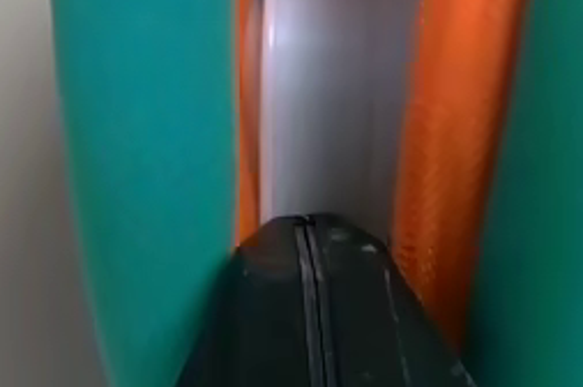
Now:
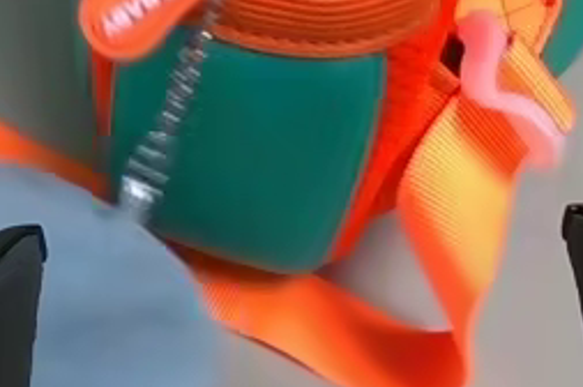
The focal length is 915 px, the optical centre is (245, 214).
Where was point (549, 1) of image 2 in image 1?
out of view
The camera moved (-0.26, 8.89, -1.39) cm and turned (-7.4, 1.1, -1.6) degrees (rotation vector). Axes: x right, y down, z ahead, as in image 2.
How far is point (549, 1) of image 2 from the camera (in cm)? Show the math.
Match in image 1: out of view, so can't triangulate
Depth ≈ 22.1 cm
